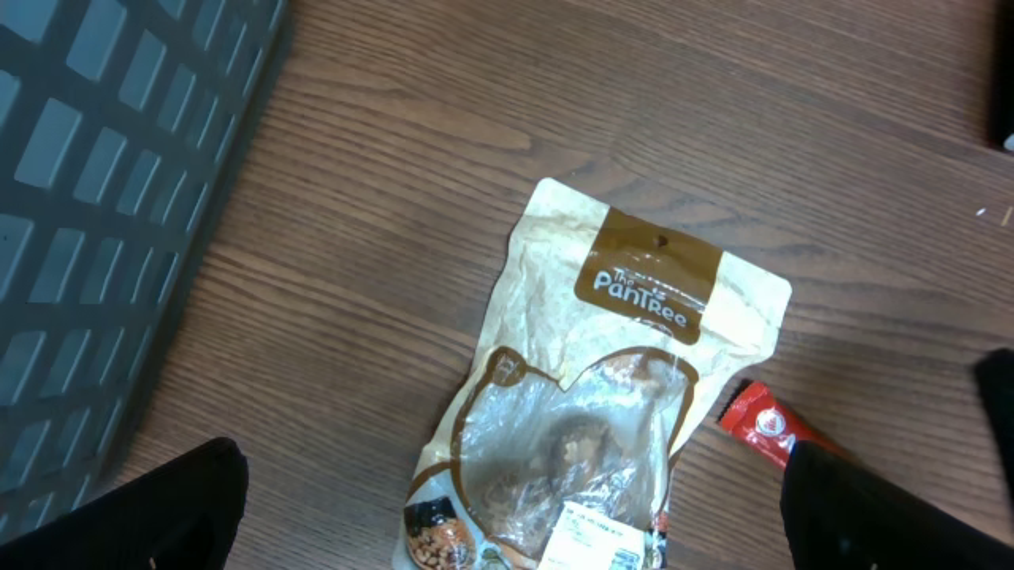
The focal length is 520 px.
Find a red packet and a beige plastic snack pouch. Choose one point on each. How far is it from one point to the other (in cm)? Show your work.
Red packet: pixel (758, 420), depth ≈ 29.0 cm
Beige plastic snack pouch: pixel (631, 314), depth ≈ 26.8 cm
Offset in the image plane ≈ 9.9 cm
Depth offset = 29.0 − 26.8 = 2.2 cm
Total distance = √(offset in the image plane² + depth offset²) = √(9.9² + 2.2²) = 10.1 cm
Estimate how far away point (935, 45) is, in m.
0.322
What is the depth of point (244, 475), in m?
0.094
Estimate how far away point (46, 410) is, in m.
0.187
